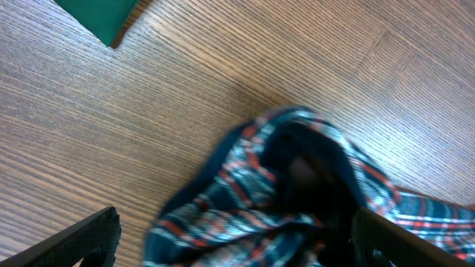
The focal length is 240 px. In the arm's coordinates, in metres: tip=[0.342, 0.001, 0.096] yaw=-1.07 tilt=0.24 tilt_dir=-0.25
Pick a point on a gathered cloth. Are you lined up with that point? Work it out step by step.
Gathered cloth: at (241, 207)
Where the gripper would land: (215, 138)
Error right in the picture ≈ 0.019 m
Error up in the picture ≈ -0.053 m
Picture right, in the arm's axes = (cos(yaw), sin(yaw)) = (cos(-1.07), sin(-1.07)) = (0.480, -0.877)
Picture up, in the arm's axes = (-sin(yaw), cos(yaw)) = (0.877, 0.480)
Move = error right × picture right + error up × picture up = 0.019 × (0.480, -0.877) + (-0.053) × (0.877, 0.480) = (-0.037, -0.042) m
New position = tip + move = (0.342, 0.001) + (-0.037, -0.042) = (0.305, -0.041) m
Distance to move = √((-0.037)² + (-0.042)²) = 0.056 m
Lined up (within 0.02 m)? 0.056 ≥ 0.02, so no
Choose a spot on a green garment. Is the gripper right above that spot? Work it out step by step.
Green garment: at (101, 15)
Where the gripper would land: (215, 138)
Error right in the picture ≈ -0.070 m
Error up in the picture ≈ 0.087 m
Picture right, in the arm's axes = (cos(yaw), sin(yaw)) = (cos(-1.07), sin(-1.07)) = (0.480, -0.877)
Picture up, in the arm's axes = (-sin(yaw), cos(yaw)) = (0.877, 0.480)
Move = error right × picture right + error up × picture up = -0.070 × (0.480, -0.877) + 0.087 × (0.877, 0.480) = (0.043, 0.103) m
New position = tip + move = (0.342, 0.001) + (0.043, 0.103) = (0.385, 0.104) m
Distance to move = √(0.043² + 0.103²) = 0.112 m
Lined up (within 0.02 m)? 0.112 ≥ 0.02, so no
